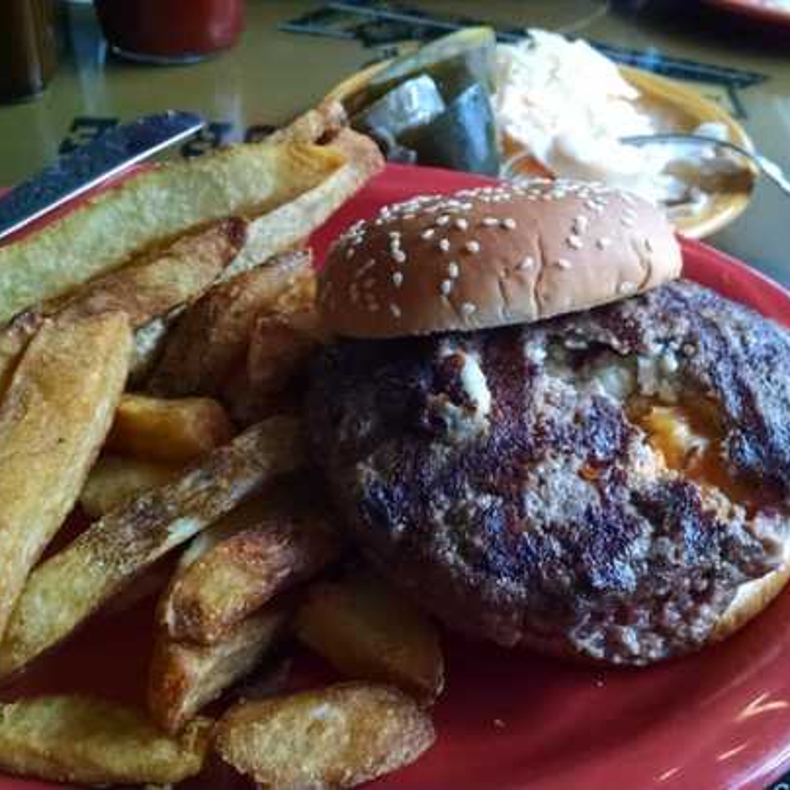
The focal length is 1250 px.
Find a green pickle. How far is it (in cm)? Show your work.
Pixel: (440, 67)
Edge pixels: (352, 96), (493, 49)
Size in pixels = sqrt((493 - 352)^2 + (96 - 49)^2) = 149 px
Real size: about 4.9 cm
Depth = focal length * real size / size in pixels = 1250 * 4.9 / 149 = 41.1 cm
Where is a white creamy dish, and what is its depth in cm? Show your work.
Pixel: (593, 122)
Edge pixels: (495, 63), (704, 194)
Size in pixels = sqrt((704 - 495)^2 + (194 - 63)^2) = 247 px
Real size: about 8.3 cm
Depth = focal length * real size / size in pixels = 1250 * 8.3 / 247 = 42.0 cm
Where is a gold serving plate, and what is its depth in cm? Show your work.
Pixel: (673, 116)
Edge pixels: (349, 77), (755, 175)
Size in pixels = sqrt((755 - 349)^2 + (175 - 77)^2) = 418 px
Real size: about 13.8 cm
Depth = focal length * real size / size in pixels = 1250 * 13.8 / 418 = 41.3 cm
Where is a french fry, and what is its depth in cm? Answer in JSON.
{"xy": [73, 266], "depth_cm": 27.1}
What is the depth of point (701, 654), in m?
0.256
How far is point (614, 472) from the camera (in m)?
0.246
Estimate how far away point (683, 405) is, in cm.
25.9
